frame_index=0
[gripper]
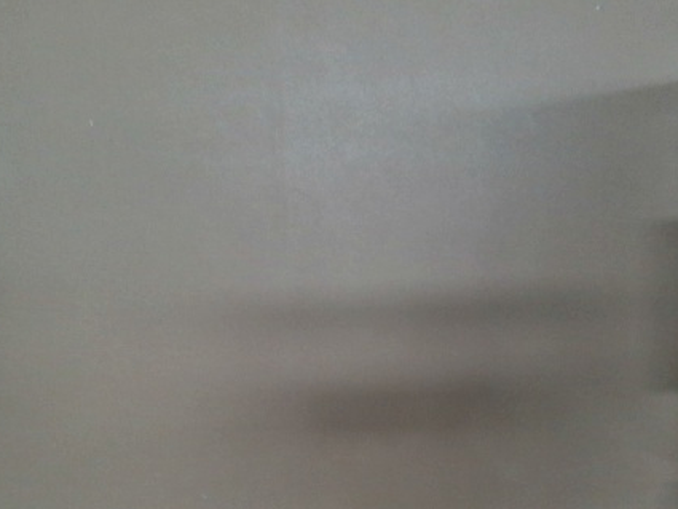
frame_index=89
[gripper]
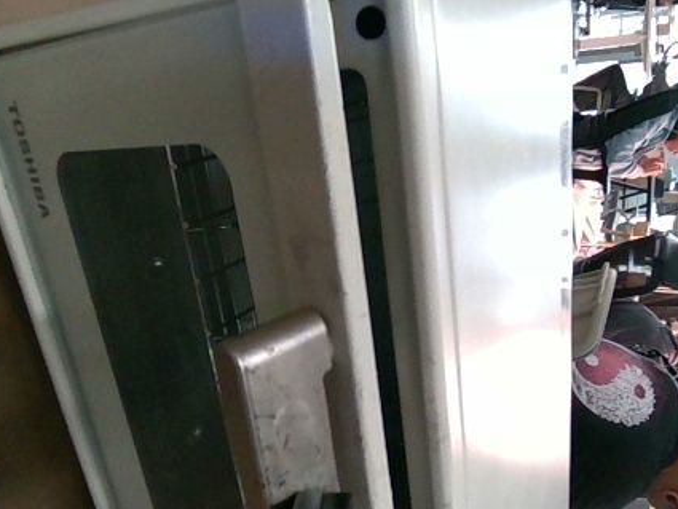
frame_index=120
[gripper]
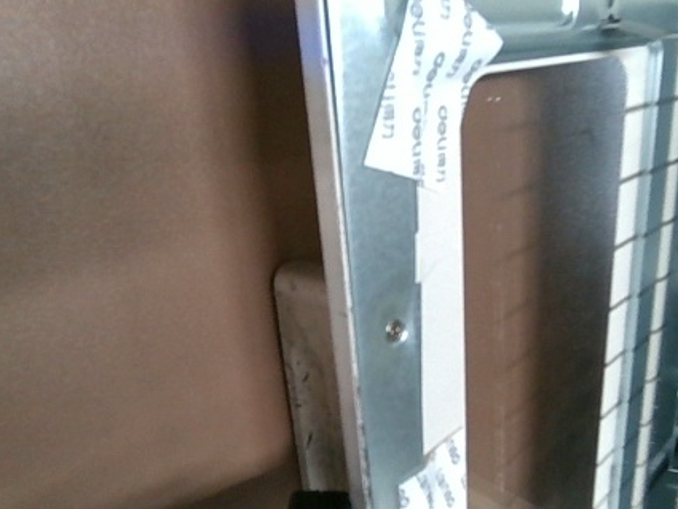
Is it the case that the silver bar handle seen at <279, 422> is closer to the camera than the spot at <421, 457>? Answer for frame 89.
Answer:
Yes.
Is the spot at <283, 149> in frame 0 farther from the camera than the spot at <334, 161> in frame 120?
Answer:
Yes.
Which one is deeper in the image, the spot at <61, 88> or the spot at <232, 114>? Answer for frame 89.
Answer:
The spot at <61, 88>.
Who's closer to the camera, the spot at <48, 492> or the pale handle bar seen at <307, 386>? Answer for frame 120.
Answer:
The spot at <48, 492>.
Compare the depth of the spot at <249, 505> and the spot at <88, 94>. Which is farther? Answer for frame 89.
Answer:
The spot at <88, 94>.
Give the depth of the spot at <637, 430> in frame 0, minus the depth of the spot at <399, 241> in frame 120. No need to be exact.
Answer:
15 inches.
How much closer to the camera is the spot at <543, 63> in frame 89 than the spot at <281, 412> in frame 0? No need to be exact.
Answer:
11 inches.
